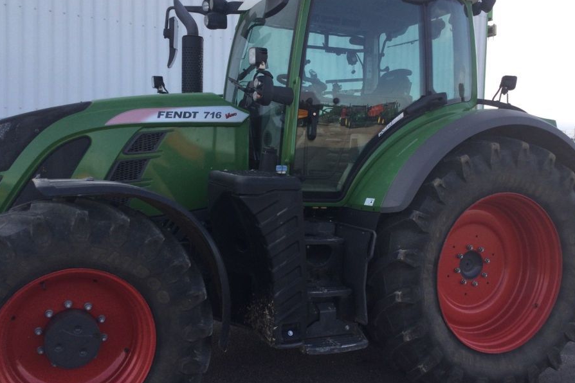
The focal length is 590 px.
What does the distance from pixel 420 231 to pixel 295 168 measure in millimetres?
768

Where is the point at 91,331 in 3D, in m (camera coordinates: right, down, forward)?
(-0.84, 0.60, 2.50)

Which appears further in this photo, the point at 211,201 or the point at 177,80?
the point at 177,80

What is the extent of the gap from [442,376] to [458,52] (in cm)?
195

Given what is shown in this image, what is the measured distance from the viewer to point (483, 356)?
3.29m

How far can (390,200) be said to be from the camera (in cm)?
303

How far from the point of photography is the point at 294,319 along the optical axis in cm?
294

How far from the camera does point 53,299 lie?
2476mm

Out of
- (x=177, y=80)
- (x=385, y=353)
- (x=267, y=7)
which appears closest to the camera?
(x=267, y=7)

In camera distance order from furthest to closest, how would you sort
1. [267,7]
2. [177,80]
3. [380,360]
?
1. [177,80]
2. [380,360]
3. [267,7]

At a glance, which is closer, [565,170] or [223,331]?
[223,331]

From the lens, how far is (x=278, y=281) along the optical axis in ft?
9.52

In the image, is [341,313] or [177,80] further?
[177,80]

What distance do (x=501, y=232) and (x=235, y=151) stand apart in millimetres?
1662

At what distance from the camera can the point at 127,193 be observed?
98.4 inches

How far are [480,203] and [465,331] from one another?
0.75 meters

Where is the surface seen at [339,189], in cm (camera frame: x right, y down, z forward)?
(30, -1, 339)

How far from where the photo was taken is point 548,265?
3553 millimetres

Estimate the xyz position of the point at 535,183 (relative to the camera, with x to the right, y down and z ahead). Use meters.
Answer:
(1.41, -0.05, 3.37)

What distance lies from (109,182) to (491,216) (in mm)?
2186

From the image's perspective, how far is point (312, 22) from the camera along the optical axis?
10.6 feet

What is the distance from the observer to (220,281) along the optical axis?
2758mm

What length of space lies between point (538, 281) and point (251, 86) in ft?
6.82
